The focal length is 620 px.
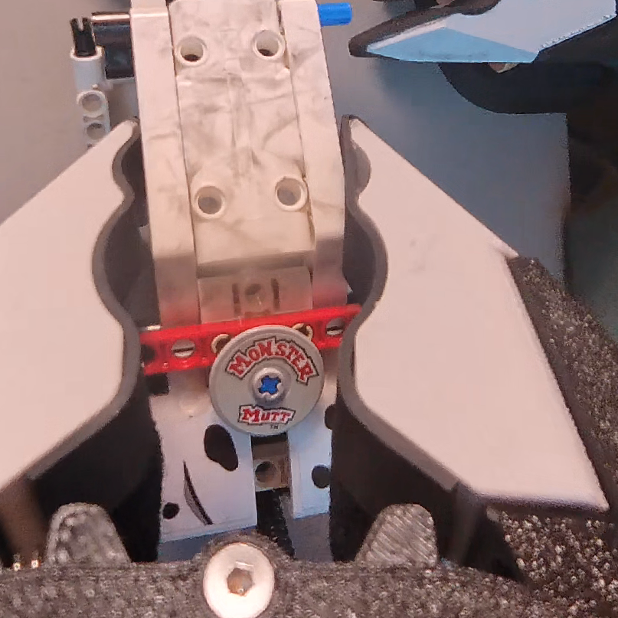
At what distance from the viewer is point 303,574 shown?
58mm

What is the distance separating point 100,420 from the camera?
0.233 feet

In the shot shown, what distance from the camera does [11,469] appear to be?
0.218 feet

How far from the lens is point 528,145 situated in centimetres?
35.7

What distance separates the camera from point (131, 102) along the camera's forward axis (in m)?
0.19

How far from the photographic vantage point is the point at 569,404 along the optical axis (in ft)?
0.26

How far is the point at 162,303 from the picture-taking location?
0.12 m

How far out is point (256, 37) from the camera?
0.393ft
